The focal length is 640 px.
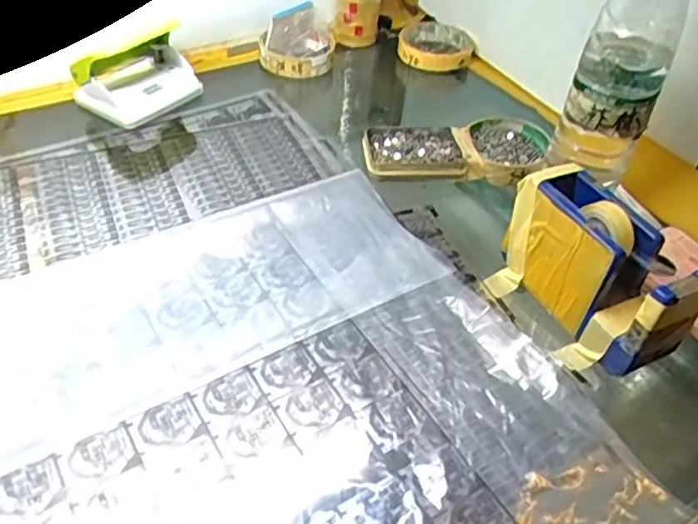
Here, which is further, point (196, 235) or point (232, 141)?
point (232, 141)

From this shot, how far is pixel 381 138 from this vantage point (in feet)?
1.988

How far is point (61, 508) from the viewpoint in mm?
331

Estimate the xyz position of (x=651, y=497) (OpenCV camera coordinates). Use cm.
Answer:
(16.9, 13.2, 35.5)

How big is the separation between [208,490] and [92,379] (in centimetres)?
10.6

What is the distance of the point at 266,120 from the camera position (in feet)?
2.059

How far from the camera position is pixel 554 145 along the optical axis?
0.538m

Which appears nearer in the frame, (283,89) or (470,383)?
(470,383)

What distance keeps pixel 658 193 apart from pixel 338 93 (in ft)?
1.303

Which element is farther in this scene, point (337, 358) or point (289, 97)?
point (289, 97)

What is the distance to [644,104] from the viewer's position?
0.479 metres

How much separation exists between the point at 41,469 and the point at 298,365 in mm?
155

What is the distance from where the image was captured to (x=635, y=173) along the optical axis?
63.5 centimetres

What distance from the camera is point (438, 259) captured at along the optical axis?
0.484 m

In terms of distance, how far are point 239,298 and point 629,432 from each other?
1.300 ft

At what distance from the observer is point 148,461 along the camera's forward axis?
0.352 m

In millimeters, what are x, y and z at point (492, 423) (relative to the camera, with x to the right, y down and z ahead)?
(86, 97, 383)

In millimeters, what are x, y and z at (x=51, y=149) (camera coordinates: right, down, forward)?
(-267, -100, 569)

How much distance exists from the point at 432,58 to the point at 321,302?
399 mm

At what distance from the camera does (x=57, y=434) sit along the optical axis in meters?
0.361

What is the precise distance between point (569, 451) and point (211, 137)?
1.353 ft

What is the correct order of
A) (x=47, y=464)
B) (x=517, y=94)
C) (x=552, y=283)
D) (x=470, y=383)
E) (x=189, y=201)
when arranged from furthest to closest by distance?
(x=517, y=94) > (x=189, y=201) > (x=552, y=283) > (x=470, y=383) > (x=47, y=464)

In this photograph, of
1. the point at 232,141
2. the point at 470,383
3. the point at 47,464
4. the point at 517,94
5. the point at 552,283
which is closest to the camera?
the point at 47,464
